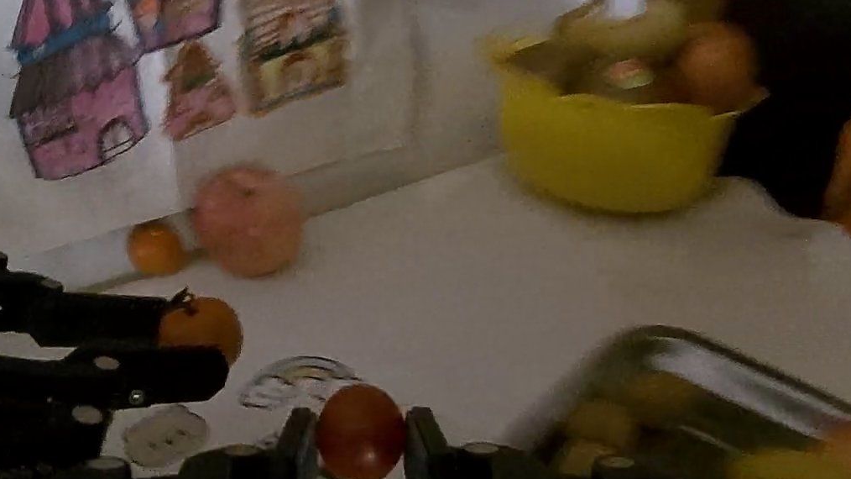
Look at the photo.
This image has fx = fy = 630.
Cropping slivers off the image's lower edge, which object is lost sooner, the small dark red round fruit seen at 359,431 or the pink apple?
the small dark red round fruit
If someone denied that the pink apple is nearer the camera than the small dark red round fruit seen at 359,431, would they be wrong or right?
right
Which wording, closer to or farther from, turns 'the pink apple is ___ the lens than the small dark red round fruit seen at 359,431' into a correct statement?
farther from
